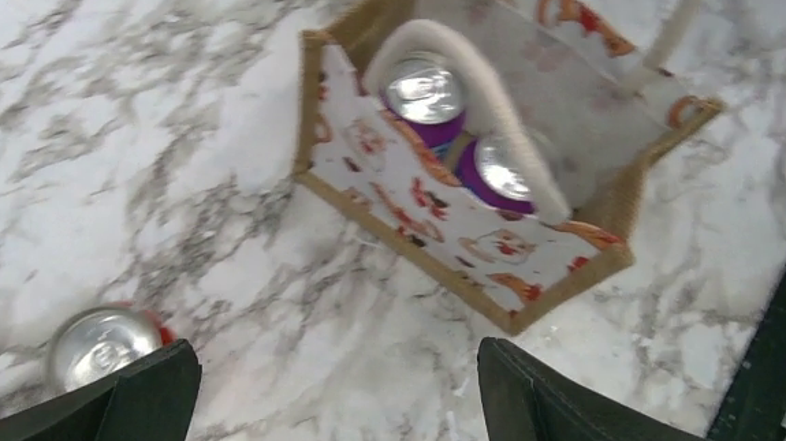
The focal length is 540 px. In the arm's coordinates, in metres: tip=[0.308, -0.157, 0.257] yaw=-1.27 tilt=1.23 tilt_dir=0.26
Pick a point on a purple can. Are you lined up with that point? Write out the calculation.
Purple can: at (423, 93)
Going straight down, the gripper lands at: (312, 428)
Gap right in the picture ≈ 0.059 m
Gap up in the picture ≈ 0.190 m
Picture right, in the arm's axes = (cos(yaw), sin(yaw)) = (cos(-1.27), sin(-1.27)) = (0.296, -0.955)
Picture up, in the arm's axes = (-sin(yaw), cos(yaw)) = (0.955, 0.296)
Move = gap right × picture right + gap up × picture up = 0.059 × (0.296, -0.955) + 0.190 × (0.955, 0.296) = (0.199, 0.000) m
Goal = tip + move = (0.308, -0.157) + (0.199, 0.000) = (0.507, -0.157) m
Distance to move = √(0.199² + 0.000²) = 0.199 m
Lined up (within 0.02 m)? 0.199 ≥ 0.02, so no
